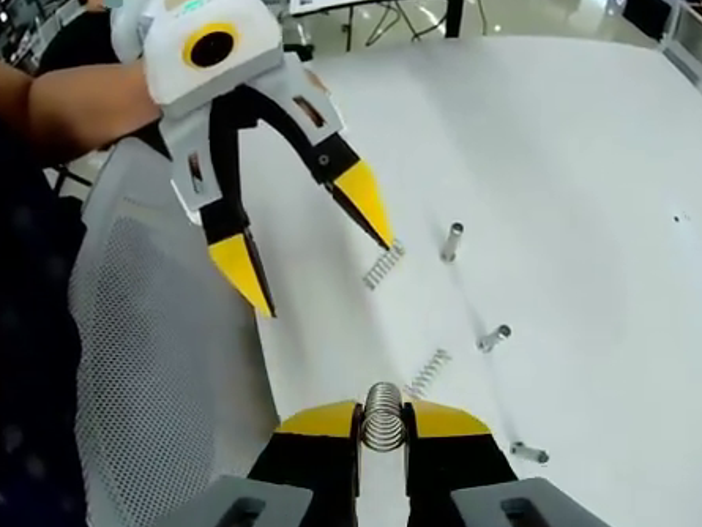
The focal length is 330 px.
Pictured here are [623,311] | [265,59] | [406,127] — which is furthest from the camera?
[406,127]

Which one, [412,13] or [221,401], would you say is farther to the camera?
[412,13]

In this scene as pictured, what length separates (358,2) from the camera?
1.229ft

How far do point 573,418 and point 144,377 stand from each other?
0.39 m

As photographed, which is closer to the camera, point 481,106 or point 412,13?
point 481,106

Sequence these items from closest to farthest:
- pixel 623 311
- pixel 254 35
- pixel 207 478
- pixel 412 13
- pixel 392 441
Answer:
pixel 392 441, pixel 254 35, pixel 207 478, pixel 623 311, pixel 412 13

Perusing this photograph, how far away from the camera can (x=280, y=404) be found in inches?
11.41

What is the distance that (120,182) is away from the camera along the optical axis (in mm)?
243

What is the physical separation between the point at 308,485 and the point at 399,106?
475 millimetres

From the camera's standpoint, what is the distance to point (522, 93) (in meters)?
0.44

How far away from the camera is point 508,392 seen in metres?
0.27

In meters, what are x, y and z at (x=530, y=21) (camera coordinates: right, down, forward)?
(1.491, -2.059, 1.978)

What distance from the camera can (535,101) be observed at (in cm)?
43.0

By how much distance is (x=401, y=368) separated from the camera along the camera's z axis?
0.29 meters

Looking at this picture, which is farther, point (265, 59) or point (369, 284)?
point (369, 284)

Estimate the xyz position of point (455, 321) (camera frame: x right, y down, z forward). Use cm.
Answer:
(9.9, 5.5, 30.6)

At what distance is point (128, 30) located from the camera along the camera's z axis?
10.7cm

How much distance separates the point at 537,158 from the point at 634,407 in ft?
1.10

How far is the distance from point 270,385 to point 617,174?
20.90 inches

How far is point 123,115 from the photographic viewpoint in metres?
0.23

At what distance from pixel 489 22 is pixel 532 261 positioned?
2.61m

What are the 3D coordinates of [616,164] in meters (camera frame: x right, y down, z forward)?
(0.391, -0.146, 0.366)

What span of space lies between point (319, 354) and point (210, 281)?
140mm
